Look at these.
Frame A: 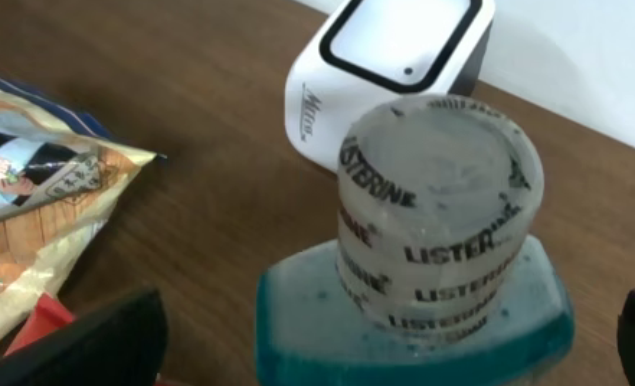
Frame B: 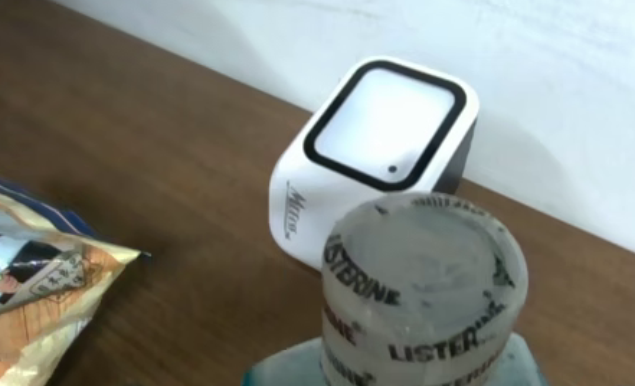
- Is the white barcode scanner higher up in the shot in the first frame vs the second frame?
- yes
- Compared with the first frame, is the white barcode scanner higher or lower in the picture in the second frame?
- lower
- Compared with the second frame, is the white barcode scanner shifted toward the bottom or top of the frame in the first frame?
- top
